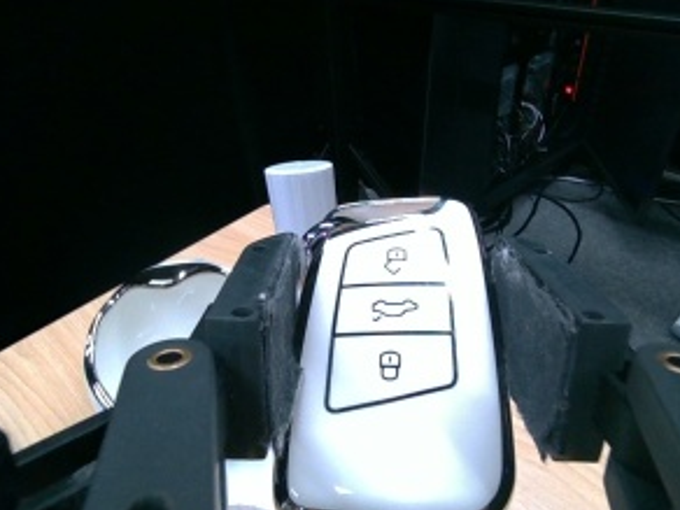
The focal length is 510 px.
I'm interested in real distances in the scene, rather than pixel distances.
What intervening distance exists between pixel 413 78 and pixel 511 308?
1315 mm

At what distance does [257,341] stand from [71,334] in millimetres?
480

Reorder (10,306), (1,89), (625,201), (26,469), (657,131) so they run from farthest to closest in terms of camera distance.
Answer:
(625,201) → (657,131) → (10,306) → (1,89) → (26,469)

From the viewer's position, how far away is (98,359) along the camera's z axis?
32.8 centimetres

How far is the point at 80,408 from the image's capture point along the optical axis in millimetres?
410

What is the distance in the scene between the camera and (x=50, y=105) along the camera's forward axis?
843 mm

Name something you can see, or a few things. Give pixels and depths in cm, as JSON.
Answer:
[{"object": "white car key fob", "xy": [397, 387], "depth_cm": 8.8}]

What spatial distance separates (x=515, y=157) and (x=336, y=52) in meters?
0.707

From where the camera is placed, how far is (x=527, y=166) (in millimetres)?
1653

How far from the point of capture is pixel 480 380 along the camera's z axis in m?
0.087

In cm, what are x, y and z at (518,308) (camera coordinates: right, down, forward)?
(3.2, 1.0, 9.1)

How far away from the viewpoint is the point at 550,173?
69.73 inches

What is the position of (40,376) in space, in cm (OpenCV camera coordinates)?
(-26.2, 10.6, 44.5)

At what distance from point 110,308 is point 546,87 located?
1658 mm

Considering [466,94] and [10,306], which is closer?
[10,306]

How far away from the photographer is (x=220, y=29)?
3.464ft

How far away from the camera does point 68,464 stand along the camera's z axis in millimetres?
66

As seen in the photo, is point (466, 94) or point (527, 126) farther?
point (527, 126)
